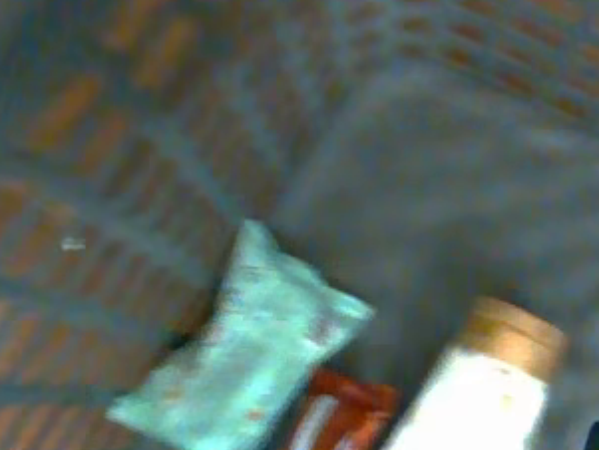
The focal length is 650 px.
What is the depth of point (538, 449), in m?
0.337
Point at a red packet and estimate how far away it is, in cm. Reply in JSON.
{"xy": [349, 409], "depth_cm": 33.2}
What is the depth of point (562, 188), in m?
0.361
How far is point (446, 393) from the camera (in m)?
0.316
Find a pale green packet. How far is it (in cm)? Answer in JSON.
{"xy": [211, 399], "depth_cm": 31.8}
